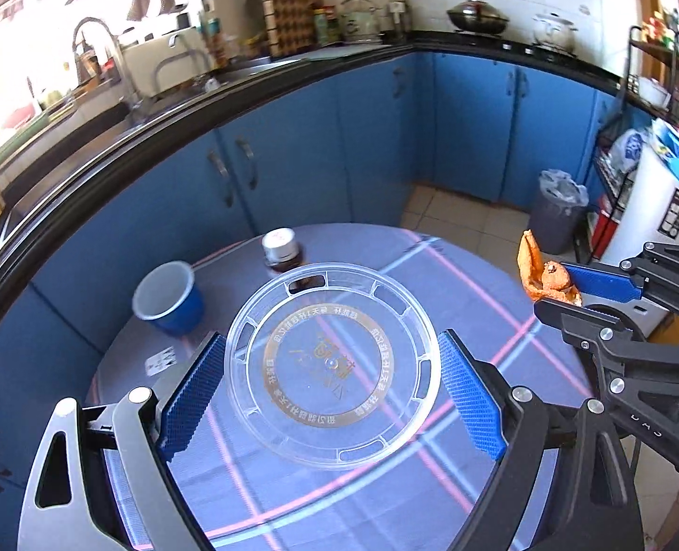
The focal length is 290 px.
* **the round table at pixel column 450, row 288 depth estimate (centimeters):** 31
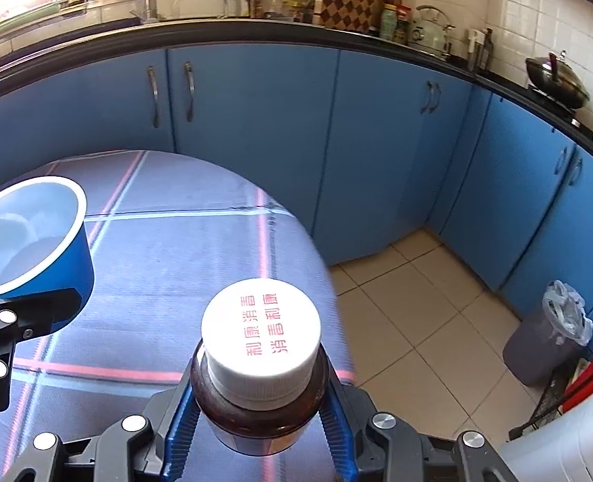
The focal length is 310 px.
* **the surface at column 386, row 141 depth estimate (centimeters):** 85
